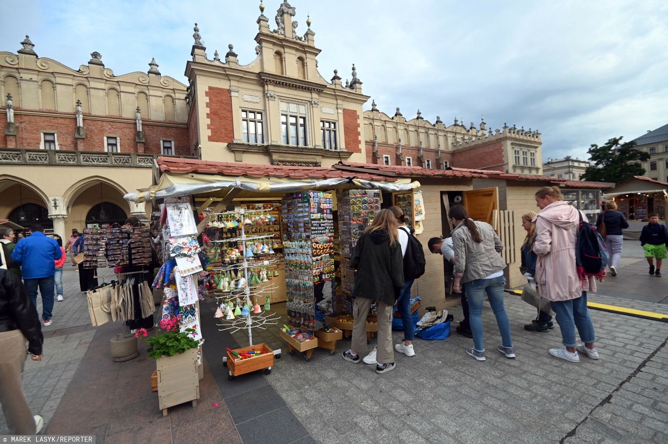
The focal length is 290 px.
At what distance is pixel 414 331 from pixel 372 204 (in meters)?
2.09

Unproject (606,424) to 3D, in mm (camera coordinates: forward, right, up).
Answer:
(2555, 2360, -1758)

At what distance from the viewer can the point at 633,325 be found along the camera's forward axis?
4.61m

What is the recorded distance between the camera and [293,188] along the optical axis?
4.10 metres

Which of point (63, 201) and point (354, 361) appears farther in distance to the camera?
point (63, 201)

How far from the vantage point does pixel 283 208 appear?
4.79m

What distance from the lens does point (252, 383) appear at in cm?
351

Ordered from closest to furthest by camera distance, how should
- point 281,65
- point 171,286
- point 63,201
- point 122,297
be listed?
1. point 171,286
2. point 122,297
3. point 63,201
4. point 281,65

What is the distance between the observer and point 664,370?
3326mm

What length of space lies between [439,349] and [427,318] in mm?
782

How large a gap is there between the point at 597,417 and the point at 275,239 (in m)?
5.50

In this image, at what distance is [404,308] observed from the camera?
4.09 m

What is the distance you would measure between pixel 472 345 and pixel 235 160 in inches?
614

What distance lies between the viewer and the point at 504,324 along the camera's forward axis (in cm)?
379

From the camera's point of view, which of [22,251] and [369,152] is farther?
[369,152]

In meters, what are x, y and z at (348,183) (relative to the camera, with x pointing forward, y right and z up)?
(4.70, 0.24, 0.62)

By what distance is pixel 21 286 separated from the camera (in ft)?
8.45

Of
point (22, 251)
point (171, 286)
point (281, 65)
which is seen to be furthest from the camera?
point (281, 65)

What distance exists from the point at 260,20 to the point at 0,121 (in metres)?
16.1

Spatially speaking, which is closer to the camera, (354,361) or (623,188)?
(354,361)

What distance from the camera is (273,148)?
17.4 m

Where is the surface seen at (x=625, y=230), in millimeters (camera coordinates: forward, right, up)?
(16656, 16509, -487)

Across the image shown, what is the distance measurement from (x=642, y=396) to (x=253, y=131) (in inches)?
719
